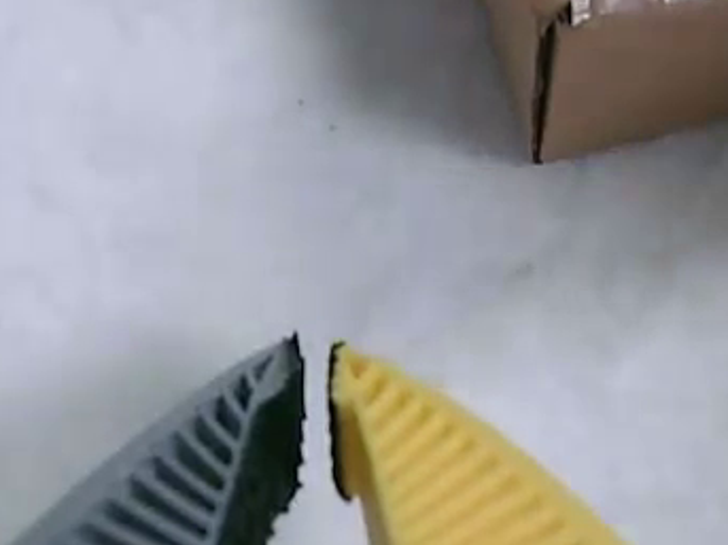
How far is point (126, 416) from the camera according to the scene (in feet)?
0.570

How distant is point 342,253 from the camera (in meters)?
0.175

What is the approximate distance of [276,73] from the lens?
0.621 ft

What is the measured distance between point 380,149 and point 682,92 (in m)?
0.056

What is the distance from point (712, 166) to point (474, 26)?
0.052 metres

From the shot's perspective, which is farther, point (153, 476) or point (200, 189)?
point (200, 189)

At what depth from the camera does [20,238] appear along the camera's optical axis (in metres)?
0.187

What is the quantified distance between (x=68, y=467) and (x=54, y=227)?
0.150ft

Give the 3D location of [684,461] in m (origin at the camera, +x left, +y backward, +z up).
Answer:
(-0.051, -0.157, -0.030)

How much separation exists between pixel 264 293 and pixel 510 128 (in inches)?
2.17

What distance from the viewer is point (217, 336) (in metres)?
0.175

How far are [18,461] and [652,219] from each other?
11.9 centimetres

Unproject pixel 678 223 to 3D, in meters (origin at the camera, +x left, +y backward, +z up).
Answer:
(-0.055, -0.166, 0.009)

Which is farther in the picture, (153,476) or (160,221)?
(160,221)

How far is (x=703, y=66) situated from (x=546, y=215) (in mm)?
39

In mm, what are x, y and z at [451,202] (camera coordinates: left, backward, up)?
(-16, -175, 13)

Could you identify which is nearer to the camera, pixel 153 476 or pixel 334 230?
pixel 153 476

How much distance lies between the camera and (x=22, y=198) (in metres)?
0.190

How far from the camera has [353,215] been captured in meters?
0.177

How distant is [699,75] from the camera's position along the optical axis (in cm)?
14.8

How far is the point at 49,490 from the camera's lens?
171mm
